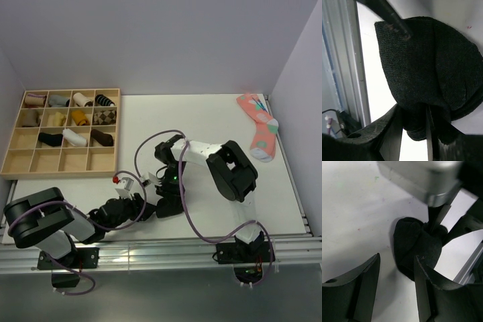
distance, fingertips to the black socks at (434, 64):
2 in
